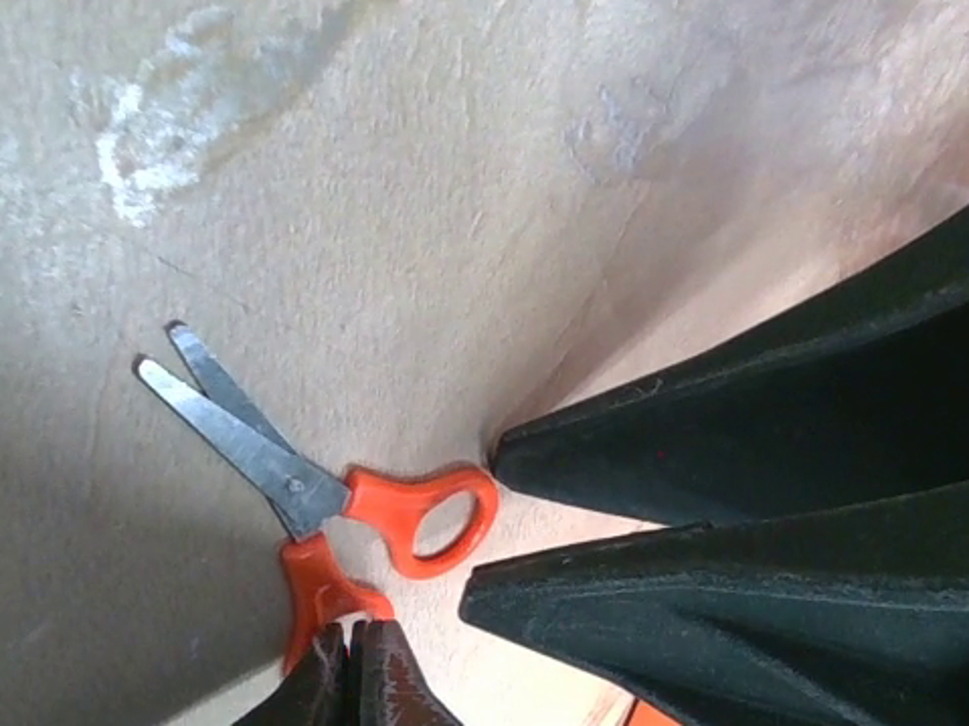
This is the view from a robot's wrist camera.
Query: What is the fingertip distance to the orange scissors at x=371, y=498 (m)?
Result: 0.025 m
